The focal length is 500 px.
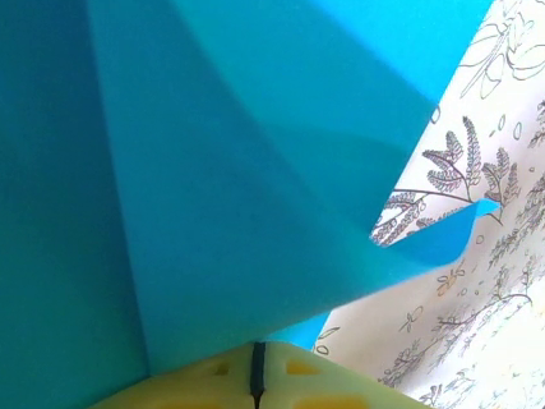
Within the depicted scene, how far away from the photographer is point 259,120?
6.8 cm

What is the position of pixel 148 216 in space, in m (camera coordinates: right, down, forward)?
(-0.016, 0.002, 0.063)

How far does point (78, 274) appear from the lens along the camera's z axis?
0.197 ft

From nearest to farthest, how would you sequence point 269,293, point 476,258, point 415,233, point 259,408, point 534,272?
point 259,408 → point 269,293 → point 415,233 → point 476,258 → point 534,272

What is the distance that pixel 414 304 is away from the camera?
144mm

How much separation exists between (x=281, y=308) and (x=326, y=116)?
38mm

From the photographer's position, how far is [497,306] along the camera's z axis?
21.3 cm

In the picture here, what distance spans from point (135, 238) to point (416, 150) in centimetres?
6.2

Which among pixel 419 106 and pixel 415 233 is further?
pixel 415 233

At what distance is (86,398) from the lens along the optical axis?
0.235ft

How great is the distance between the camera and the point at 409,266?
127 millimetres

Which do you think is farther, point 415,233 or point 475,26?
point 415,233

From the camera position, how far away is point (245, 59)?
6.2cm

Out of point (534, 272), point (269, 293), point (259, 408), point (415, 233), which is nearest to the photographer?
point (259, 408)

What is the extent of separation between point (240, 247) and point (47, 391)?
3.3 centimetres

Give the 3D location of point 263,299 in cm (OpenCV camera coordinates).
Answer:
(-0.2, 1.7, 8.8)

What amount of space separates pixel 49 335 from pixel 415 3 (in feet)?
0.233

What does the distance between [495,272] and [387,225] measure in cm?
9.9

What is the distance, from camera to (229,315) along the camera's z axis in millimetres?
84

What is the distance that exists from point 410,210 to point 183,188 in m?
0.064

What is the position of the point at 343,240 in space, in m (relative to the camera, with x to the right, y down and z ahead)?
(0.014, 0.007, 0.096)

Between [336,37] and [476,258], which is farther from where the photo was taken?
[476,258]

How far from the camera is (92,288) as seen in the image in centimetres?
6.2
